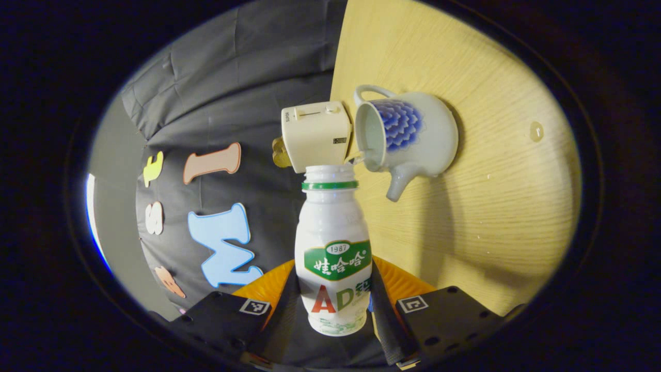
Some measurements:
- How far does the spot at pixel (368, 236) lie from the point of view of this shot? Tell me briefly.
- 10.6 centimetres, roughly.
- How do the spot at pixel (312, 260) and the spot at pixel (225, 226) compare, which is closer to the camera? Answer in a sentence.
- Pretty sure it's the spot at pixel (312, 260).
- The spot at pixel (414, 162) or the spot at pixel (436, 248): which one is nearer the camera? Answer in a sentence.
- It's the spot at pixel (414, 162).
